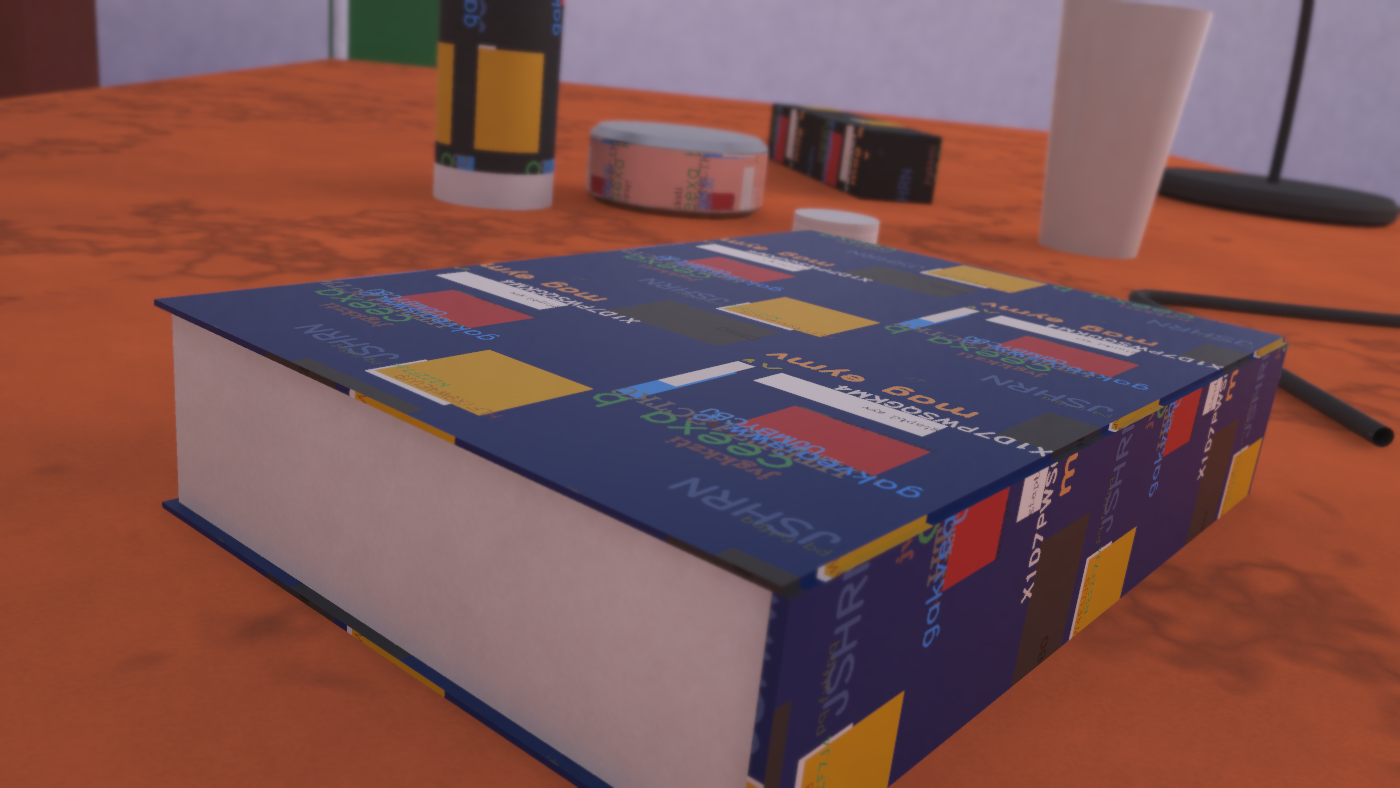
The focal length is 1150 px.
<question>Next, the distance between the point at column 543, row 577 and the box located at column 855, row 153. Round it. Answer in a sentence.</question>
<answer>The estimated distance from the box located at column 855, row 153 to the point at column 543, row 577 is 56 cm.</answer>
<question>Estimate, in the real 3D scene, the distance from the cup located at column 1114, row 120 to the can located at column 676, row 170. Round it. Answer in a sentence.</question>
<answer>The estimated distance from the can located at column 676, row 170 to the cup located at column 1114, row 120 is 20 cm.</answer>
<question>In this photo, does the box located at column 855, row 153 lie less than 200 cm from the point the shot was taken from?</question>
<answer>Yes</answer>
<question>distance from camera to the point at column 293, row 181? Round it. Answer in a sentence.</question>
<answer>Judging by eye, the point at column 293, row 181 is 51 cm from the camera.</answer>
<question>Is the can located at column 676, row 170 or the point at column 1345, row 67 the nearer one? Answer in a sentence.</question>
<answer>Of the point at column 1345, row 67 and the can located at column 676, row 170, the one nearer the lens is the can located at column 676, row 170.</answer>
<question>Compare the cup located at column 1114, row 120 with the book located at column 712, row 487: which one is closer to the camera? Answer in a sentence.</question>
<answer>For the cup located at column 1114, row 120 versus the book located at column 712, row 487, closer to the camera is the book.</answer>
<question>What's the range from the camera to the point at column 543, row 577? Round it. Answer in a sentence.</question>
<answer>In this image, the depth of the point at column 543, row 577 is roughly 13 cm.</answer>
